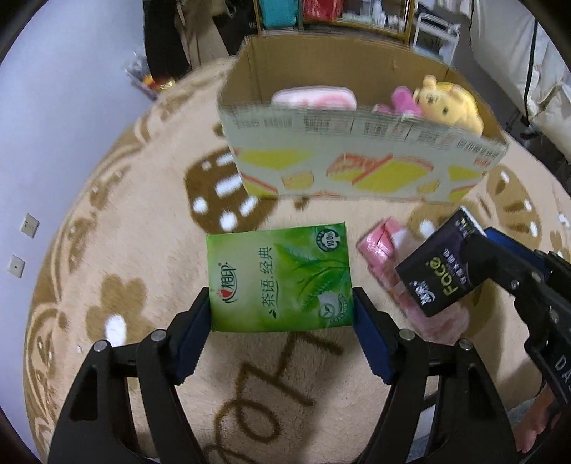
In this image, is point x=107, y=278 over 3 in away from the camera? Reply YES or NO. YES.
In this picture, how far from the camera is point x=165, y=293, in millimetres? Close to 178 mm.
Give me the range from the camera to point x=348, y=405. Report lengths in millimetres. It's roughly 135 mm from the lens.
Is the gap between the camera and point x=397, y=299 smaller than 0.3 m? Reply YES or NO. YES.
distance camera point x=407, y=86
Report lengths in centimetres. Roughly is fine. Around 20 cm.
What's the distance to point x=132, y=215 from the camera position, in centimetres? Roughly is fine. Roughly 21 cm from the viewpoint.
